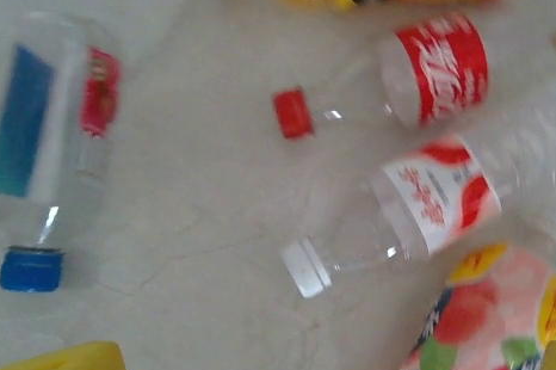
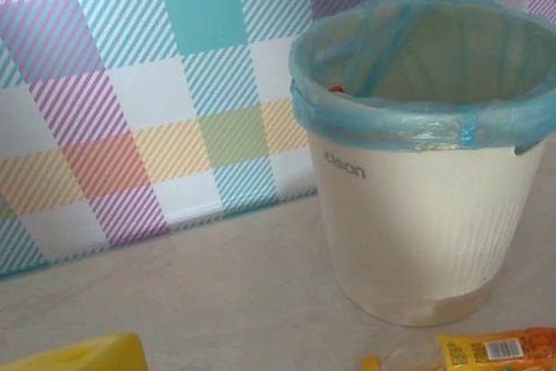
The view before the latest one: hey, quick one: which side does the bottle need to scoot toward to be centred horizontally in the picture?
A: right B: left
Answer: A
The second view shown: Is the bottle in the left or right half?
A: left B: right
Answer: B
